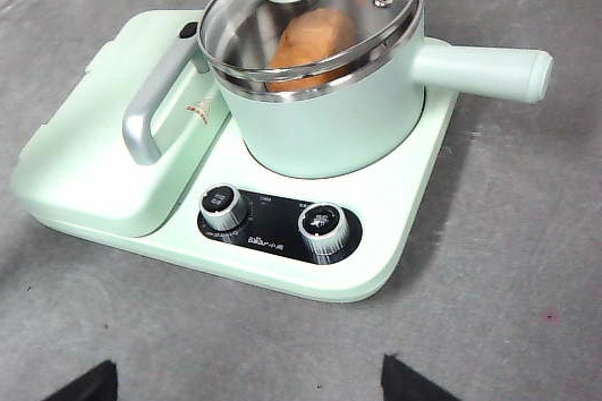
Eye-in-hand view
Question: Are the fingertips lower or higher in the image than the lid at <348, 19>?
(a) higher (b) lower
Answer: b

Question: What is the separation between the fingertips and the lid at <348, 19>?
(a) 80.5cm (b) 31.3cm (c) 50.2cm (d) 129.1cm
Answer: b

